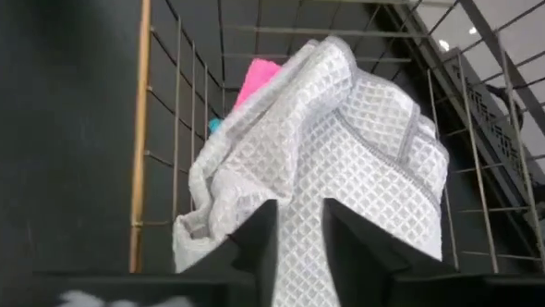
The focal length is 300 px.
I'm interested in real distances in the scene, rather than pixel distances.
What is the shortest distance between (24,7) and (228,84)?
186mm

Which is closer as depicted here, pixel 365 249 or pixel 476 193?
pixel 365 249

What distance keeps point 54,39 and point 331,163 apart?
0.828ft

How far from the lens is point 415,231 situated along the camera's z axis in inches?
7.57

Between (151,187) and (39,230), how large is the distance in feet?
0.281

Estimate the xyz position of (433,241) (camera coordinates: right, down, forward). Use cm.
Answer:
(10.8, 5.9, 19.8)

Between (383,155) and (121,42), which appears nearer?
(383,155)

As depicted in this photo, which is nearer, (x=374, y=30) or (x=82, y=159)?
(x=82, y=159)

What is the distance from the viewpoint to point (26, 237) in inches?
8.51

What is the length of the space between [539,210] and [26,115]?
1.417ft

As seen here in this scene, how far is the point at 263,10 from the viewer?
0.286 metres

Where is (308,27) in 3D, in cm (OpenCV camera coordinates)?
(3.4, -12.1, 28.9)

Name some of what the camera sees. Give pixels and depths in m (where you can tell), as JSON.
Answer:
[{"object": "pink towel", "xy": [257, 77], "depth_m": 0.225}, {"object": "wire basket", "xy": [143, 130]}, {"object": "white-grey towel", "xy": [344, 139], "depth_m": 0.198}]

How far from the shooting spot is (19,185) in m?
0.223

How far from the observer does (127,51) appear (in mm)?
258

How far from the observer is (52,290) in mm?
34

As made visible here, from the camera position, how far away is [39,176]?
0.226 meters

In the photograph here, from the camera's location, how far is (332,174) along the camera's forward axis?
191mm
